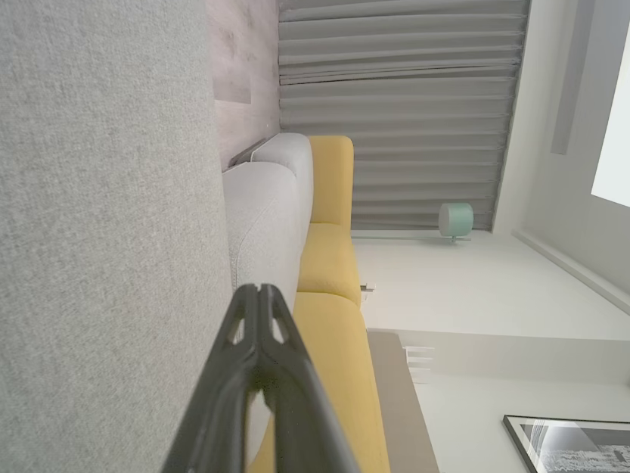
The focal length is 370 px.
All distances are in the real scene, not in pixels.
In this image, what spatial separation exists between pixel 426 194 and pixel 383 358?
2.317 meters

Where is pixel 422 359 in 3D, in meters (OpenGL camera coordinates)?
(0.592, -0.689, -2.118)

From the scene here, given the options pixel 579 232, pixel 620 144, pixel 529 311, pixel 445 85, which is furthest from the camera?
pixel 445 85

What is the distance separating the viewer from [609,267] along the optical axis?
2.682 metres

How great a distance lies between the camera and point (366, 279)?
2725 mm

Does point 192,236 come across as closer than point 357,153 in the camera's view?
Yes

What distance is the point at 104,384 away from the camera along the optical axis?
0.515 ft

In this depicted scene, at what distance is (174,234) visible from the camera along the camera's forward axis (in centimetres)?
23.6

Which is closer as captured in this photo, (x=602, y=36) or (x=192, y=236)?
(x=192, y=236)

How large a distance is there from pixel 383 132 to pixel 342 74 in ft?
2.088

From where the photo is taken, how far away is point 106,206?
0.162 metres

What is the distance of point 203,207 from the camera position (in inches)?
11.77

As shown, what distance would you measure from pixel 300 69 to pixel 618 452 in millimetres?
3318

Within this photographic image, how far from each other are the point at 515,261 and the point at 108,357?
3.423m

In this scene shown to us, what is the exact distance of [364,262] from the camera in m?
3.047

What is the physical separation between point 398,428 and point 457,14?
10.793 ft

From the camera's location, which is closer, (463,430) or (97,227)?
(97,227)

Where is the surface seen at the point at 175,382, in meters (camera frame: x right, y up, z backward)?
(-0.092, -0.098, -0.231)

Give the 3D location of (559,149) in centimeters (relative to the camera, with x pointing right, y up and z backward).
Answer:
(197.9, 70.2, -337.7)

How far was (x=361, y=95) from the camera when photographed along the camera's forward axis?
138.16 inches

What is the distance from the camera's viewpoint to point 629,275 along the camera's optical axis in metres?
2.517

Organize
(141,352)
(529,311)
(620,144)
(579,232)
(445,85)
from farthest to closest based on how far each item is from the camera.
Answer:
1. (445,85)
2. (579,232)
3. (620,144)
4. (529,311)
5. (141,352)

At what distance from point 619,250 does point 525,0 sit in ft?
6.942
